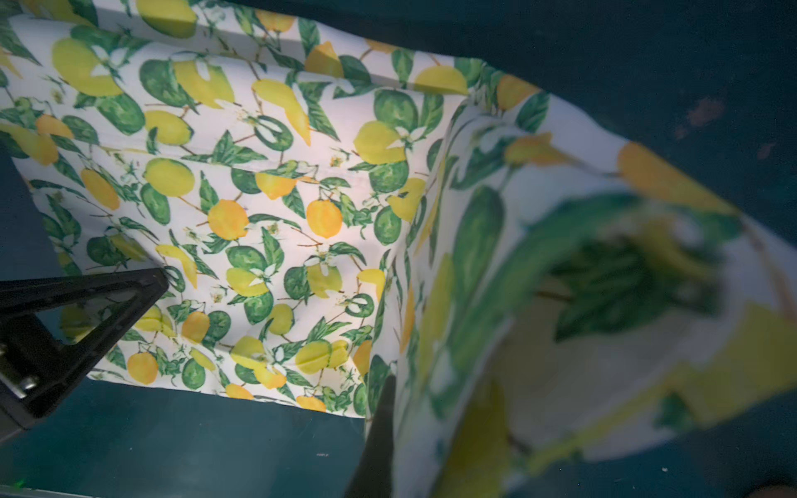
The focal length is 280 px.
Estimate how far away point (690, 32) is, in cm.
12.7
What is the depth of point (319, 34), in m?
0.123
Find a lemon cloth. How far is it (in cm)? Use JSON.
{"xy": [383, 213], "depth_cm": 15.4}
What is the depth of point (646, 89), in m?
0.137
